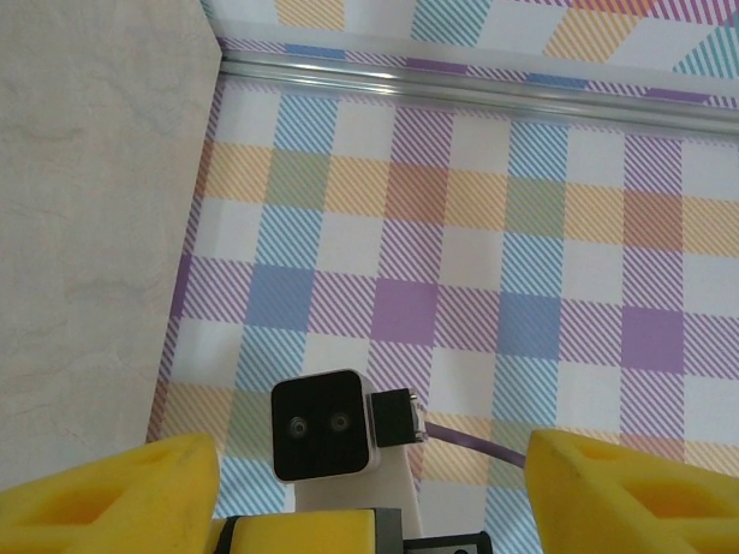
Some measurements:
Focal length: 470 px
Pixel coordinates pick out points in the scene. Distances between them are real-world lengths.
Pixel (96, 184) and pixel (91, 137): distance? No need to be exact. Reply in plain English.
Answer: I'd say 4 cm.
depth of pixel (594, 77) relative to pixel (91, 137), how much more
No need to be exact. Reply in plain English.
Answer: The gap is 28 cm.
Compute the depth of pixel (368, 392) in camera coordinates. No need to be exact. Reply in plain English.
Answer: The camera is 20 cm from pixel (368, 392).
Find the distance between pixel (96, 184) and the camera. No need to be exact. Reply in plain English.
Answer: 39 cm.
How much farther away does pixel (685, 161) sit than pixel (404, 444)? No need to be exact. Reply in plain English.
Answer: That's about 52 cm.
